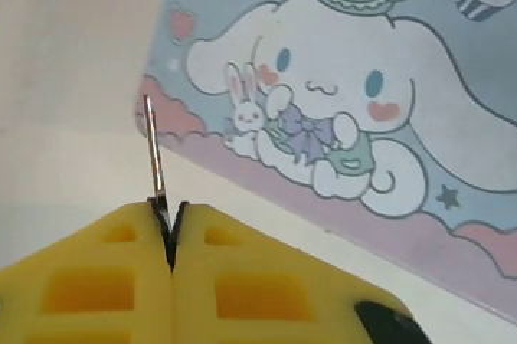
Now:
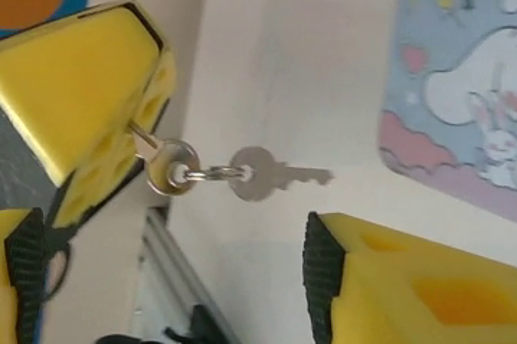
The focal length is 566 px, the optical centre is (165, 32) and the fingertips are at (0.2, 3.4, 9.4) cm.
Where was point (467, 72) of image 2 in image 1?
[228, 43]
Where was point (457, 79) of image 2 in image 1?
[218, 49]
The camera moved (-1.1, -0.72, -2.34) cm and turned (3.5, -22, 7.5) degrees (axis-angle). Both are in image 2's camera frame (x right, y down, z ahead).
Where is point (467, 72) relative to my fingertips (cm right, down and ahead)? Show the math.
Same point in image 1: (228, 43)
Lens distortion: small, but there's too little parallax to triangulate reliably
Depth by eye: about 21.2 cm
Right of the camera = (x - centre x) * depth / focal length = (467 - 165) * 21.2 / 566 = 11.3 cm
Down from the camera = (y - centre y) * depth / focal length = (72 - 32) * 21.2 / 566 = 1.5 cm
From the fingertips = (right, down, depth) - fingertips = (11.3, 1.5, 21.2) - (0.2, 3.4, 9.4) = (11.1, -1.9, 11.8) cm
Is that point where the fingertips would close? no
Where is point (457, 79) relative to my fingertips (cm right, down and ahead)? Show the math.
Same point in image 1: (218, 49)
Lens distortion: small, but there's too little parallax to triangulate reliably
Depth by eye: about 21.6 cm
Right of the camera = (x - centre x) * depth / focal length = (457 - 165) * 21.6 / 566 = 11.1 cm
Down from the camera = (y - centre y) * depth / focal length = (79 - 32) * 21.6 / 566 = 1.8 cm
From the fingertips = (right, down, depth) - fingertips = (11.1, 1.8, 21.6) - (0.2, 3.4, 9.4) = (10.9, -1.6, 12.2) cm
Is that point where the fingertips would close? no
